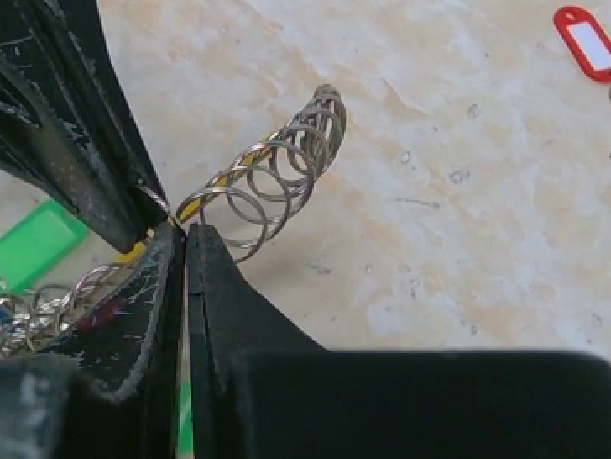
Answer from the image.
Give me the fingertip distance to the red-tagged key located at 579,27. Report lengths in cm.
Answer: 28.9
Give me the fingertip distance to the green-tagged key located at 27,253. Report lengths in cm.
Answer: 11.6
